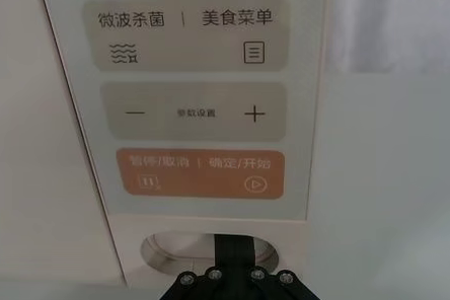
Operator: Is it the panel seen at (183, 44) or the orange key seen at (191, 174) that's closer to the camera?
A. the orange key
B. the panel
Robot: B
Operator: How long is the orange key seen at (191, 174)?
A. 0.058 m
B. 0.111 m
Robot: A
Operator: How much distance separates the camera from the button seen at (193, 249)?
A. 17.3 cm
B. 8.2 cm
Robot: A
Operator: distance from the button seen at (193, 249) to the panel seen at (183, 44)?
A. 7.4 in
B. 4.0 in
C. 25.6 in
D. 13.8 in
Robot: B
